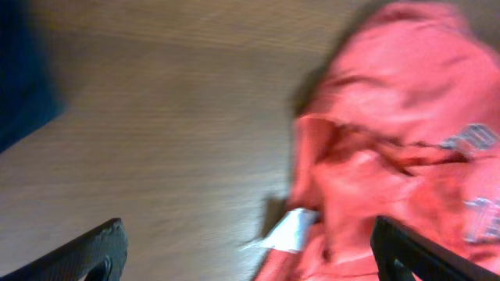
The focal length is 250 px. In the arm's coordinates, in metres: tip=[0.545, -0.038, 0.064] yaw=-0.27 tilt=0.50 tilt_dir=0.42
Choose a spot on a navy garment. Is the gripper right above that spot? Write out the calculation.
Navy garment: pixel (30, 105)
Going straight down, the gripper lands at: (206, 179)
Error right in the picture ≈ -0.080 m
Error up in the picture ≈ 0.045 m
Picture right, in the arm's axes = (cos(yaw), sin(yaw)) = (cos(-0.27), sin(-0.27)) = (0.964, -0.267)
Picture up, in the arm's axes = (-sin(yaw), cos(yaw)) = (0.267, 0.964)
Move = error right · picture right + error up · picture up = -0.080 · (0.964, -0.267) + 0.045 · (0.267, 0.964) = (-0.065, 0.065) m
New position = tip + move = (0.545, -0.038) + (-0.065, 0.065) = (0.480, 0.027) m
Length of the move = √((-0.065)² + 0.065²) = 0.092 m
Lined up (within 0.02 m)? 0.092 ≥ 0.02, so no
